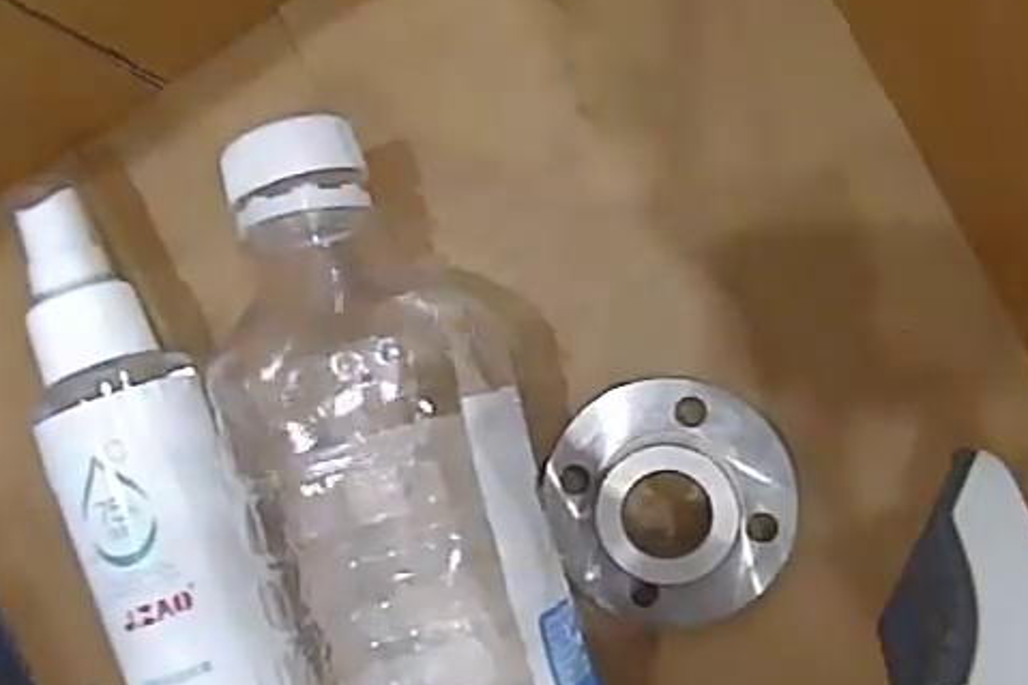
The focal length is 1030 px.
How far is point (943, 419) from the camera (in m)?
0.22
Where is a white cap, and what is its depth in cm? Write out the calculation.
Location: (305, 144)
Opposite edges: (221, 178), (363, 154)
Apparent size = sqrt((363 - 221)**2 + (178 - 154)**2) = 144 px
Physical size ~ 3.1 cm
Depth = focal length * physical size / apparent size = 1030 * 3.1 / 144 = 22.2 cm
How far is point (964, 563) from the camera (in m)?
0.10
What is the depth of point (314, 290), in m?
0.21
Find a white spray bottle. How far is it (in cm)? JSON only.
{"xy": [153, 499], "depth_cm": 22.0}
